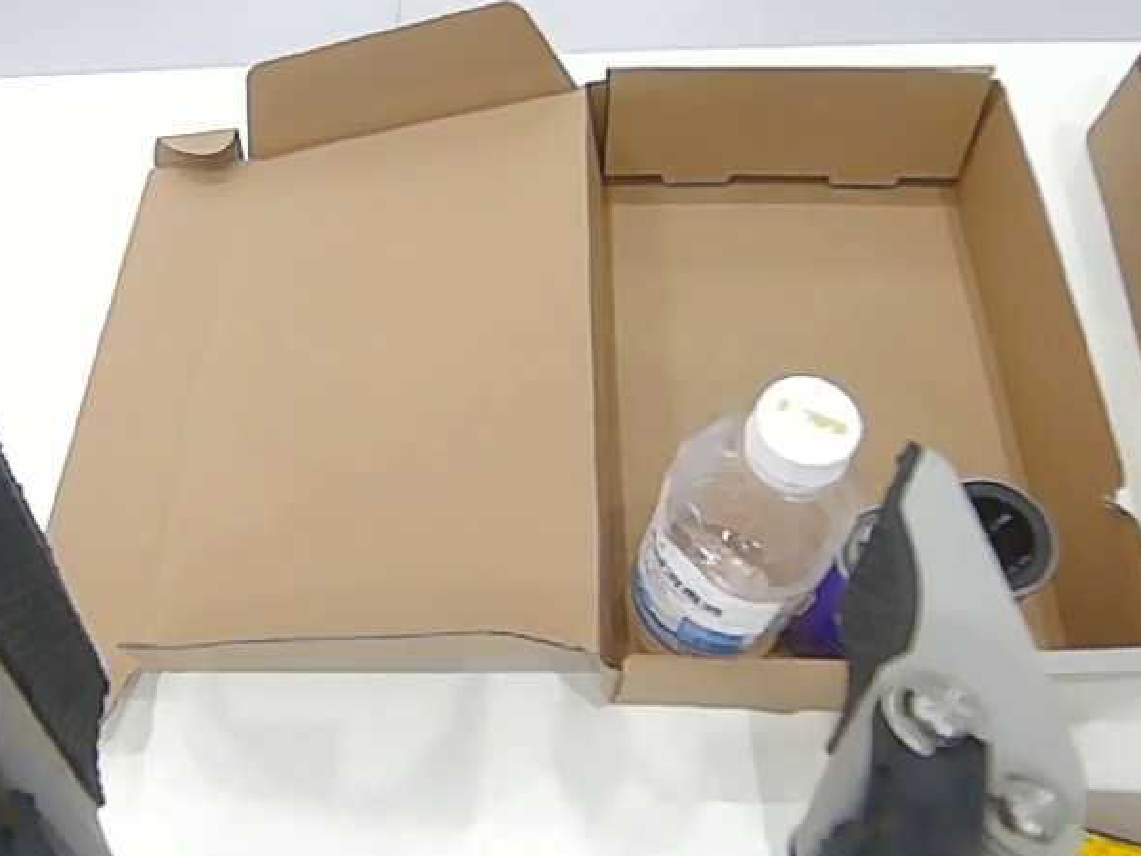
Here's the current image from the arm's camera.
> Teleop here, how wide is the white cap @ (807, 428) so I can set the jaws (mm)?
Around 30 mm.
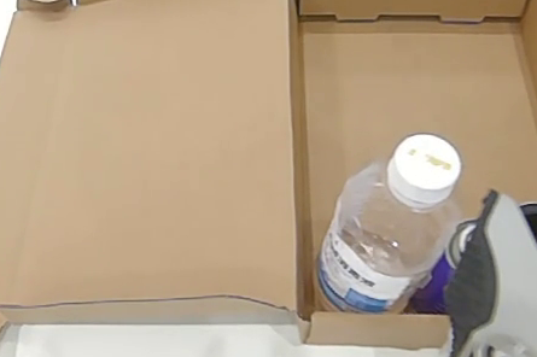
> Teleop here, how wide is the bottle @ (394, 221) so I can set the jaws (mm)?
Around 59 mm.
